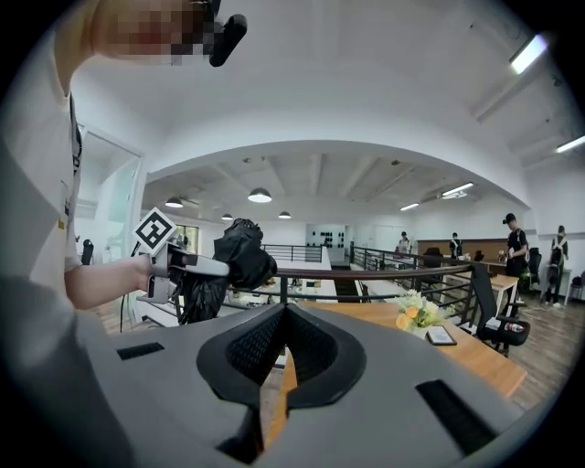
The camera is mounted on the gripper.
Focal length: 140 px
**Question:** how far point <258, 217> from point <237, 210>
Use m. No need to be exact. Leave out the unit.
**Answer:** 1.3

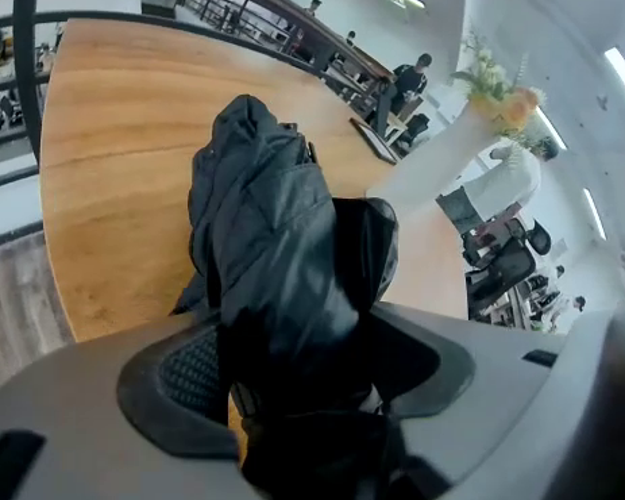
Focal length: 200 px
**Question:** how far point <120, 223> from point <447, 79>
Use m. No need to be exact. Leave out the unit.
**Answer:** 6.7

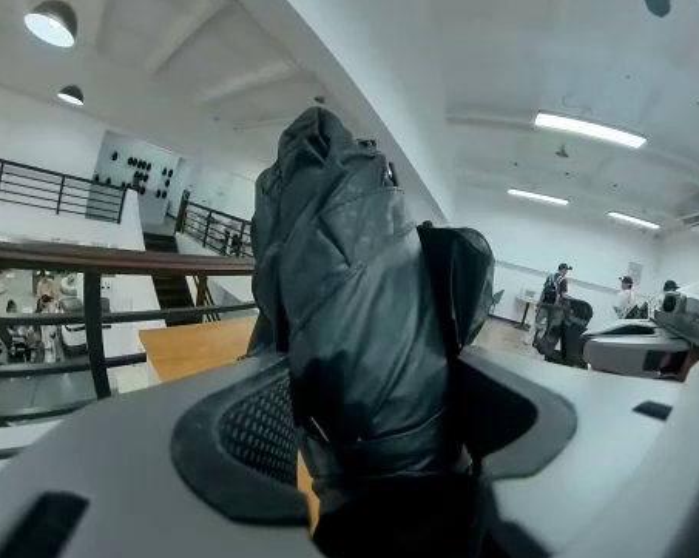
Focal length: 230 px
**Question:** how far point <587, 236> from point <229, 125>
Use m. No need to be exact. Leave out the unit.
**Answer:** 10.6

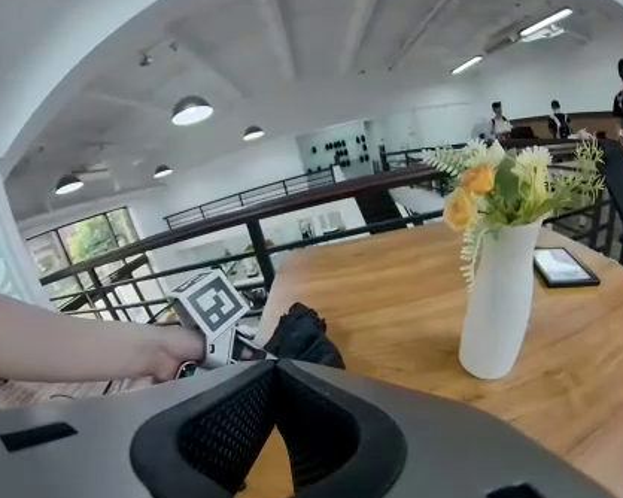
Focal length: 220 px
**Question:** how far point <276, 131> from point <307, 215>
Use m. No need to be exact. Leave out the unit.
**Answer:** 2.7

